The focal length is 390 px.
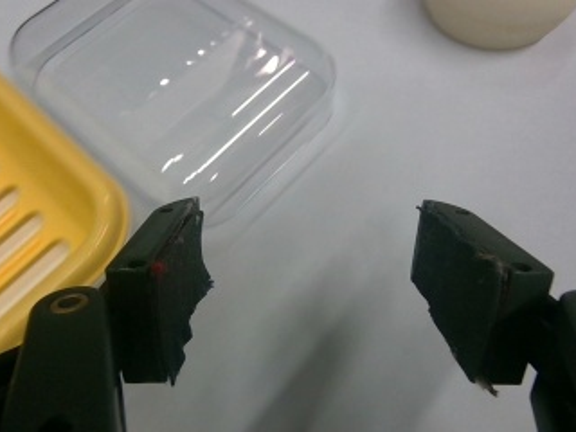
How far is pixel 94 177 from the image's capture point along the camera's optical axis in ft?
0.397

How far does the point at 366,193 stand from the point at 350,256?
0.027 meters

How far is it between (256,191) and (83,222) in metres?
0.067

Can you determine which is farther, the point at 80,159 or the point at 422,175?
the point at 422,175

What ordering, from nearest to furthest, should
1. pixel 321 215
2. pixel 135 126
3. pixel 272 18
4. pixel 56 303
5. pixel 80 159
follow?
1. pixel 56 303
2. pixel 80 159
3. pixel 321 215
4. pixel 135 126
5. pixel 272 18

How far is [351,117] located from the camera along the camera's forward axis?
0.171 metres

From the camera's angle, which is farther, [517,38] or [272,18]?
[272,18]

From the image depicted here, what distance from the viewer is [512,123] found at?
0.166m

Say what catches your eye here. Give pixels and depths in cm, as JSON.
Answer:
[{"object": "lid", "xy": [189, 99], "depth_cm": 17.8}, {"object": "soap", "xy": [497, 20], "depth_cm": 16.3}]

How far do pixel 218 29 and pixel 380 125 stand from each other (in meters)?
0.097

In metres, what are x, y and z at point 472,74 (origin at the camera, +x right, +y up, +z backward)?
(0.083, 0.064, -0.178)

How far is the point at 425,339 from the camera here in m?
0.133

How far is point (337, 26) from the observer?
0.635ft

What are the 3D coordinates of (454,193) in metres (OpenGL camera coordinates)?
(0.065, 0.009, -0.155)

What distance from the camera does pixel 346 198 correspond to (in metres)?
0.155

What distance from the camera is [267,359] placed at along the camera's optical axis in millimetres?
133

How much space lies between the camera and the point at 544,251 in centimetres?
14.4

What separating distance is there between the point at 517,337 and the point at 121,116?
0.172 m
